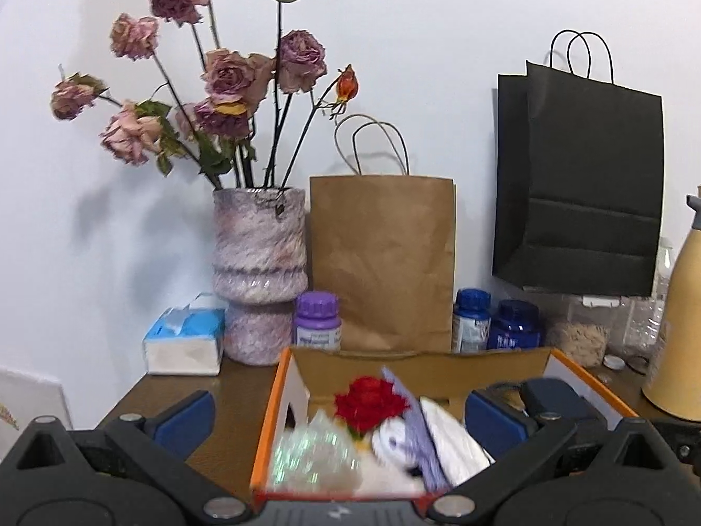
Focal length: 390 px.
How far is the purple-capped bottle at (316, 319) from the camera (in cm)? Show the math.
Actual size ~ 6.0 cm
Edges: (294, 319), (341, 321)
Size in the image = sqrt((341 - 294)**2 + (321 - 319)**2) = 47 px
Distance = focal length * actual size / size in the image = 390 * 6.0 / 47 = 49.8 cm
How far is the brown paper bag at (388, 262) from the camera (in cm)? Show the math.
Actual size ~ 20.0 cm
Edges: (312, 262), (453, 262)
Size in the image = 453 - 312 = 141 px
Distance = focal length * actual size / size in the image = 390 * 20.0 / 141 = 55.3 cm
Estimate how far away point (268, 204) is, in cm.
46.1
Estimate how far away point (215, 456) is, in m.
0.334
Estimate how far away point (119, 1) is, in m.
0.477
